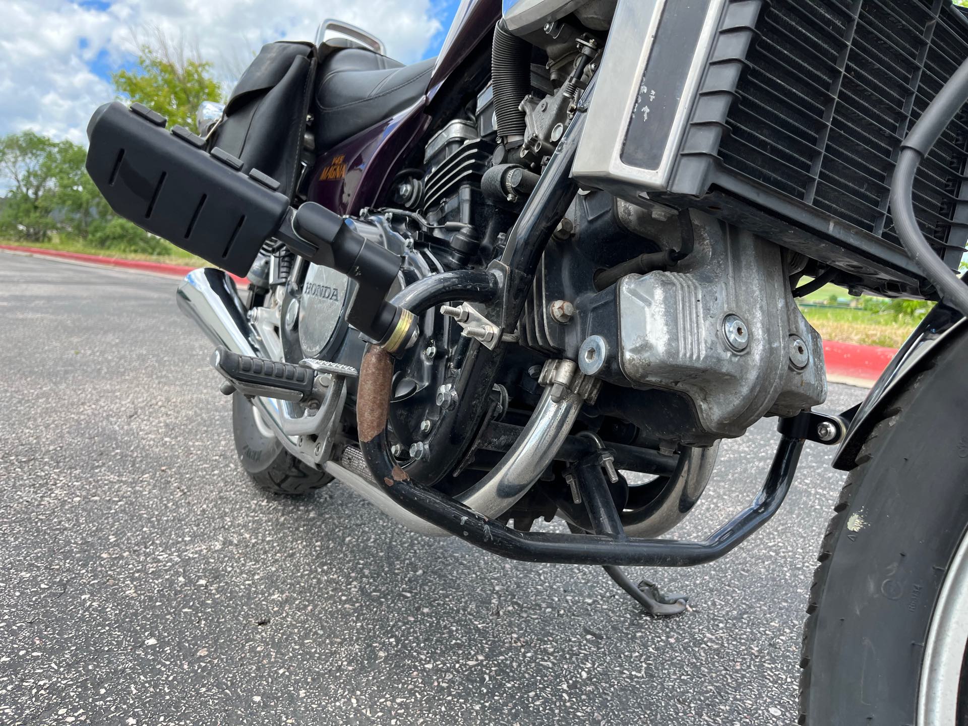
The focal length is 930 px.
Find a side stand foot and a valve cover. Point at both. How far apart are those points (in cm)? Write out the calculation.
Side stand foot: pixel (649, 594), depth ≈ 134.0 cm
Valve cover: pixel (722, 334), depth ≈ 83.6 cm
Difference in the image plane ≈ 36.1 cm
Depth difference = 134.0 - 83.6 = 50.4 cm
Straight-line distance = sqrt(difference in the image plane^2 + depth difference^2) = sqrt(36.1^2 + 50.4^2) = 62.0 cm
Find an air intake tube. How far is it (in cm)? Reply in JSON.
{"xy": [510, 82], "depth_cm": 105.9}
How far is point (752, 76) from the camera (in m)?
0.767
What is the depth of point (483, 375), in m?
0.969
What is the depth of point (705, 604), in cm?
137.5
